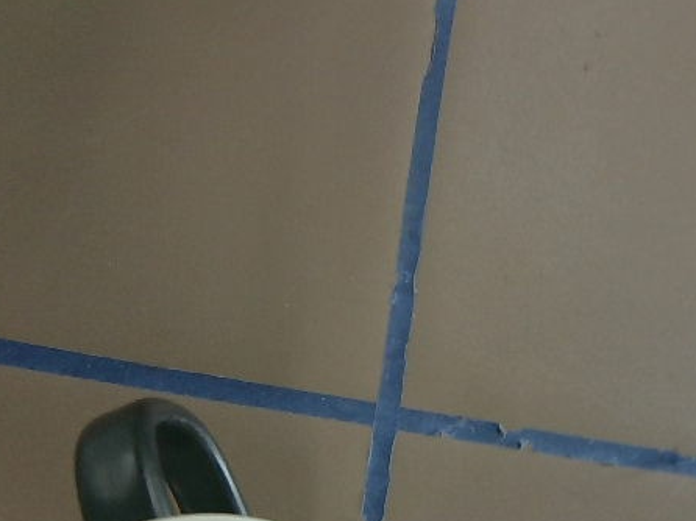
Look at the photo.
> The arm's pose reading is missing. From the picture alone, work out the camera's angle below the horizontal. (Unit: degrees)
72
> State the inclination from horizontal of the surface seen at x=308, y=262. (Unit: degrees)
0
